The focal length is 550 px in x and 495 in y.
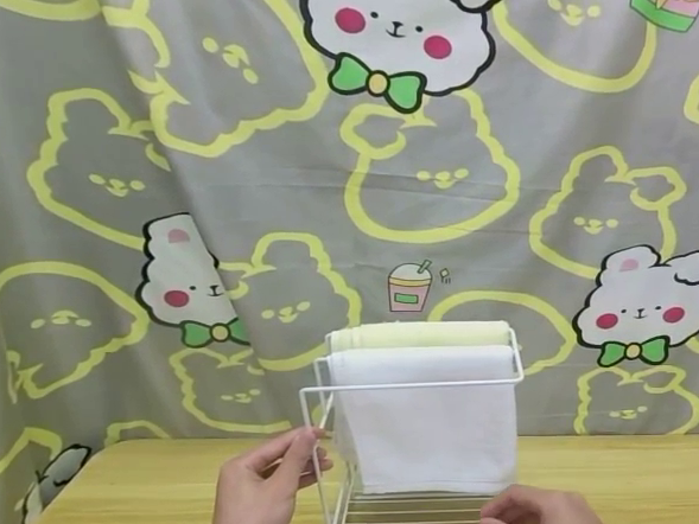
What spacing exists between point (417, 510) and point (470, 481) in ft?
0.38

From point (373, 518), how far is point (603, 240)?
0.47m

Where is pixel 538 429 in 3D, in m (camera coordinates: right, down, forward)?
(0.269, 0.270, 0.747)

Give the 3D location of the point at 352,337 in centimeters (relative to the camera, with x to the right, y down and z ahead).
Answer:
(0.3, 8.4, 56.8)

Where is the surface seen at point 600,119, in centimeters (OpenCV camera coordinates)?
(29.1, -19.0, 62.6)

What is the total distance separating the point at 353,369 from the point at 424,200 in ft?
0.87

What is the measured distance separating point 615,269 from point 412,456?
37.4 centimetres

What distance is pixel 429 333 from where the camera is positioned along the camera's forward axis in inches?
21.49

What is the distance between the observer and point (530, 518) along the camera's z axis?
1.451ft

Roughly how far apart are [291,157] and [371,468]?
15.30 inches

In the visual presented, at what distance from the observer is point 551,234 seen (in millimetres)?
663

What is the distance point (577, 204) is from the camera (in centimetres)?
65.3

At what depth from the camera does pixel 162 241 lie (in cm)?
72.9

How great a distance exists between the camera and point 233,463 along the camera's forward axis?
47.8cm

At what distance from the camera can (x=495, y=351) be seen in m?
0.50

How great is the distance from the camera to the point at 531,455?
72.8cm

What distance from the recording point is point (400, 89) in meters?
0.64
